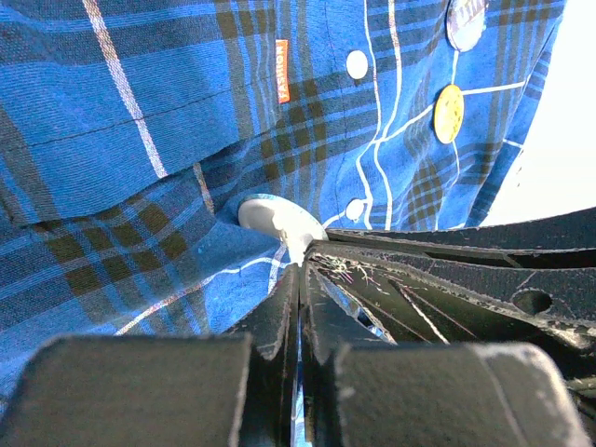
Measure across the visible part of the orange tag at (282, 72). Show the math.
Real size ≈ 2.6 cm
Opposite edges: (281, 40), (283, 102)
Size in pixels = √((283 − 281)² + (102 − 40)²) = 62 px
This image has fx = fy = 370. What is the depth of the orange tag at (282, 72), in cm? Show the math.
Distance = focal length × real size ÷ size in pixels = 370 × 2.6 ÷ 62 = 15.5 cm
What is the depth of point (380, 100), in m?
0.199
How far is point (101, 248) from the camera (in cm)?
11.4
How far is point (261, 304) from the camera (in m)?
0.101
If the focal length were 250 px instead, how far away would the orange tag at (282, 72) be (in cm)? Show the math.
Distance = focal length × real size ÷ size in pixels = 250 × 2.6 ÷ 62 = 10.5 cm
